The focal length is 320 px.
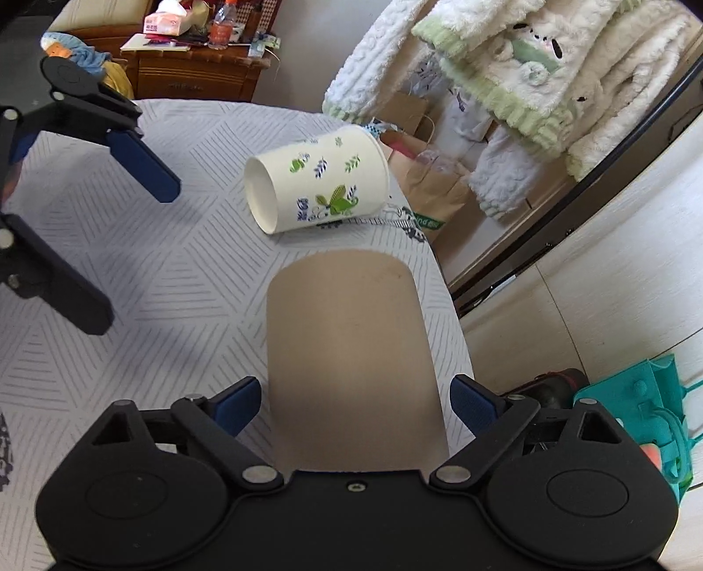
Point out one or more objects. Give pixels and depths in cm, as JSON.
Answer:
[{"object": "tan cup", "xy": [352, 352], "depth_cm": 10.8}]

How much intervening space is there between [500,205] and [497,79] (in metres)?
0.458

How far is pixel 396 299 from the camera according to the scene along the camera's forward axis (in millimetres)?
124

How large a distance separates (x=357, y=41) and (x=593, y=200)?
1.052 m

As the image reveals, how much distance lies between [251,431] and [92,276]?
131 mm

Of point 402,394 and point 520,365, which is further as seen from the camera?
point 520,365

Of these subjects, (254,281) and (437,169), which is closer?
(254,281)

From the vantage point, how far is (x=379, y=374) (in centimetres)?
10.6

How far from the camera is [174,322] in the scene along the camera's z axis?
0.529 feet

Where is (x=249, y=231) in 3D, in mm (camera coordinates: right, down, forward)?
(-71, -51, 209)

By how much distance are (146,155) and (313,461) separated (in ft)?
0.573

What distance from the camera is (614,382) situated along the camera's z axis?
0.438 meters

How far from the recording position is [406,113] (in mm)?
1112

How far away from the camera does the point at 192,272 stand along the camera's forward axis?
0.179 metres

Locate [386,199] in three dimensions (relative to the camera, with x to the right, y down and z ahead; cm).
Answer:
(2.2, -7.6, 22.1)

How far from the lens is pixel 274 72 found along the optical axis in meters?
1.050

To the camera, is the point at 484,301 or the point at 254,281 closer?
the point at 254,281

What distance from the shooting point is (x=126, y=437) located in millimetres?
72
